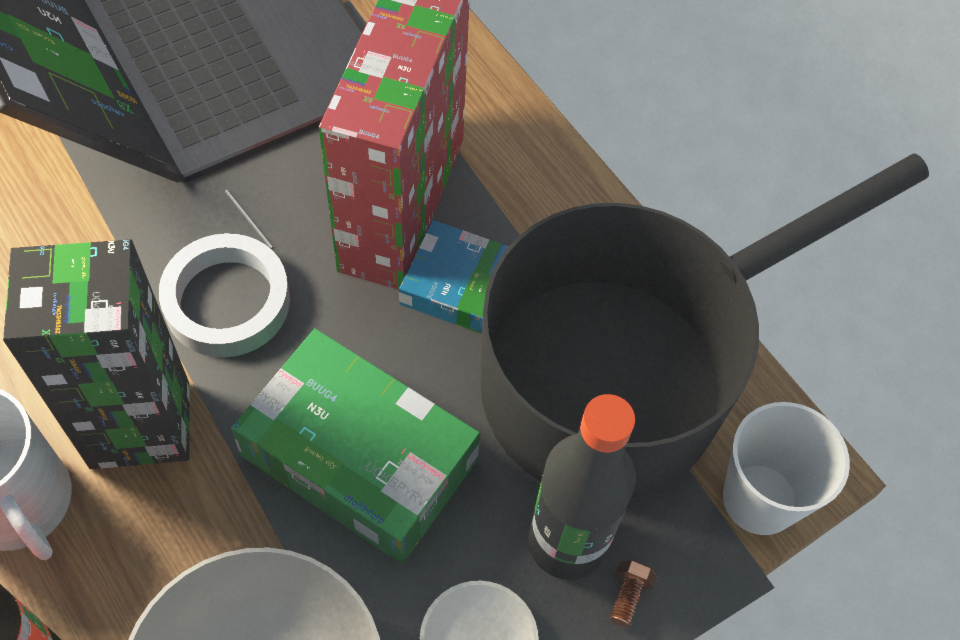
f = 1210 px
Q1. Let me know the depth of the mug at (28, 482). Roughly is fine. Say it as you would aloud.
A1. eighty-three centimetres

Q2. Can you estimate how far the box at (394, 134) is from the mug at (28, 482)? Roughly is fine. Say it as you would aloud.
A2. thirty-five centimetres

Q3. How far off is the cup at (783, 467) from whoever took this picture? Roughly is fine. Say it as you would aloud.
A3. ninety-three centimetres

Q4. Do you think the box at (394, 134) or the point at (737, 241) is closer to the camera?
A4. the box at (394, 134)

Q5. Give an estimate of the distance between the point at (737, 241) and the point at (480, 231). Roughly is fine. Say it as you would aloud.
A5. one hundred thirteen centimetres

